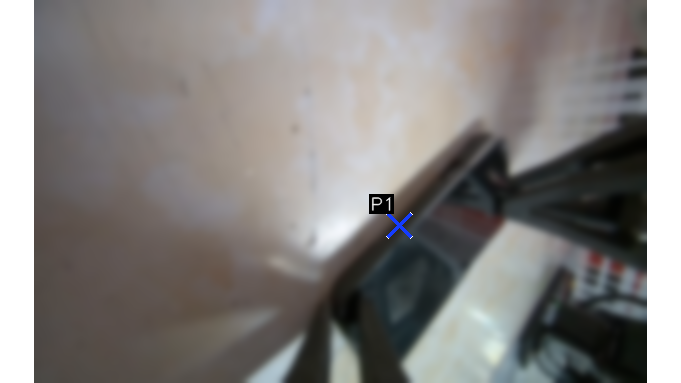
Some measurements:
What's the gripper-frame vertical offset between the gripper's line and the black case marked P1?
0.022 metres up.

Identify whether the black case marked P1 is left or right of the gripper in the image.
Right.

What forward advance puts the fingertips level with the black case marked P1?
0.029 metres.

